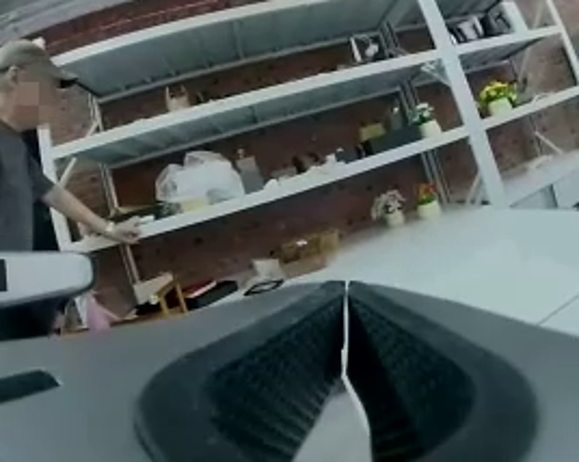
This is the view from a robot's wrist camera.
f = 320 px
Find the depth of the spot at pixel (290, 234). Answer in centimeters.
210.5 centimeters
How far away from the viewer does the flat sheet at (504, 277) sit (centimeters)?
51.7 centimeters
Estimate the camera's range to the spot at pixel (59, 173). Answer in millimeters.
1485 millimeters
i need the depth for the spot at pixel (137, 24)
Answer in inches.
73.8 inches
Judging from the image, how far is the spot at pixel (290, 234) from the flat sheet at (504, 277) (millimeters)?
1631 millimeters
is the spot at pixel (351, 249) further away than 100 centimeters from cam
yes
